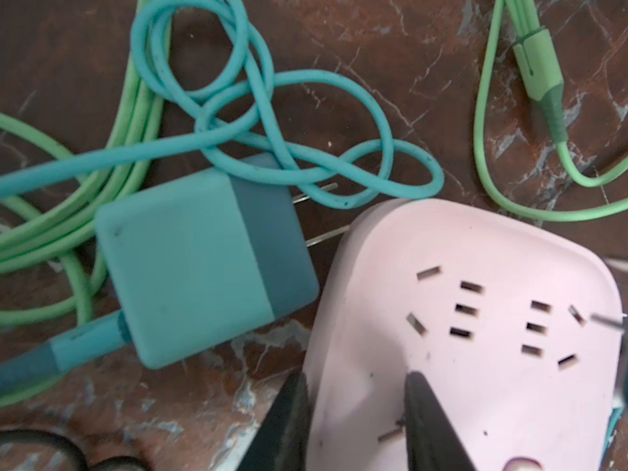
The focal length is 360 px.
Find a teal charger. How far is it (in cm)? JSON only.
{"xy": [203, 244], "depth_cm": 8.8}
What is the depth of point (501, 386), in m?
0.105
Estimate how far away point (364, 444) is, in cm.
9.4
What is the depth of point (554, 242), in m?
0.114
